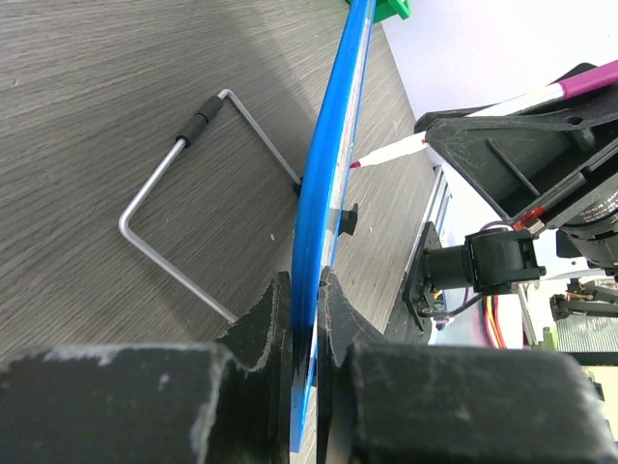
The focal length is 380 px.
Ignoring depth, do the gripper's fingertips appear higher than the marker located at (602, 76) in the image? no
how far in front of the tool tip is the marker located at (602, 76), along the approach 0.124 metres
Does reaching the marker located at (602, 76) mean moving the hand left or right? right
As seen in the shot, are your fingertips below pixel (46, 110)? yes
